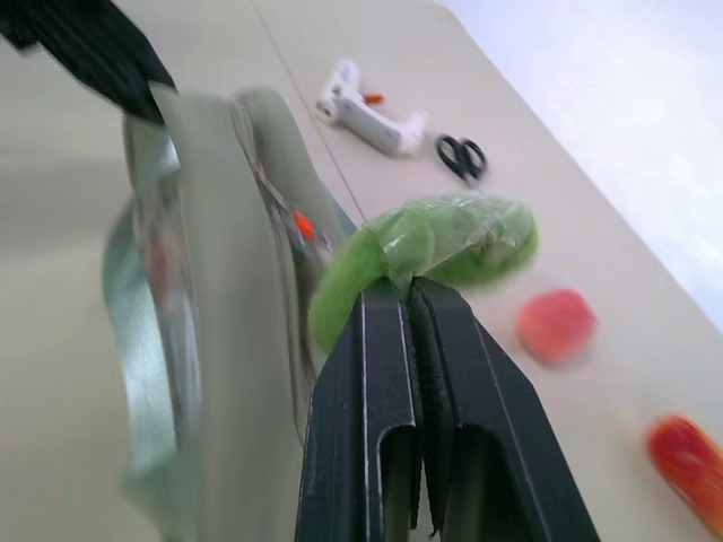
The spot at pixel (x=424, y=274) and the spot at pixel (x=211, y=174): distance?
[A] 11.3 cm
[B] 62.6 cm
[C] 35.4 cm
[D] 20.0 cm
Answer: A
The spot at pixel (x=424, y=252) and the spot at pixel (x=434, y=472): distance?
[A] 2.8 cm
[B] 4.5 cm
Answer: B
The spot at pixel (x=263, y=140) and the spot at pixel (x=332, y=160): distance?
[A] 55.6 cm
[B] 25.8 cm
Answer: B
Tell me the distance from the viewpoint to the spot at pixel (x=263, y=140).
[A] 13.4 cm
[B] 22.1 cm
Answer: B
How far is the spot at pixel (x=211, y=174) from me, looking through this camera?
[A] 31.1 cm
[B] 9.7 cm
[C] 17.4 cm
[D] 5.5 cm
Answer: C
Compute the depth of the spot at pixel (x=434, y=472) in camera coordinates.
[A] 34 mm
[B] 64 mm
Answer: B
